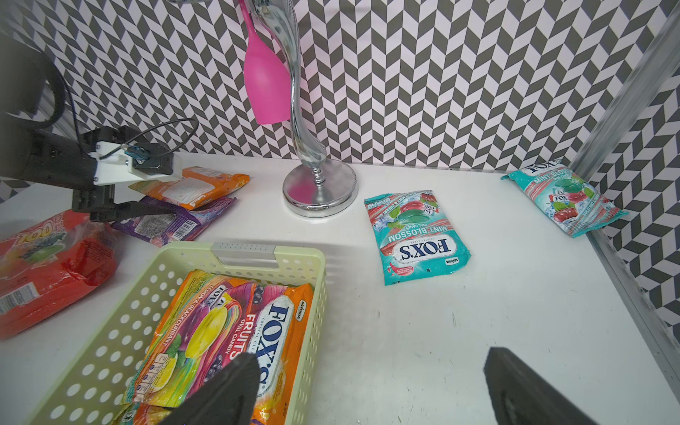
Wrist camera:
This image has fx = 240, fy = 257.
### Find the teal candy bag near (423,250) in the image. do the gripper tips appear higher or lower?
lower

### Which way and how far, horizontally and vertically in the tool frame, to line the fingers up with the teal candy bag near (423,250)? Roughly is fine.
10 cm to the right, 12 cm down

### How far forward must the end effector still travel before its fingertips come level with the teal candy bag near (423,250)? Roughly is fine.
25 cm

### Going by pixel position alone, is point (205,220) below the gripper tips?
no

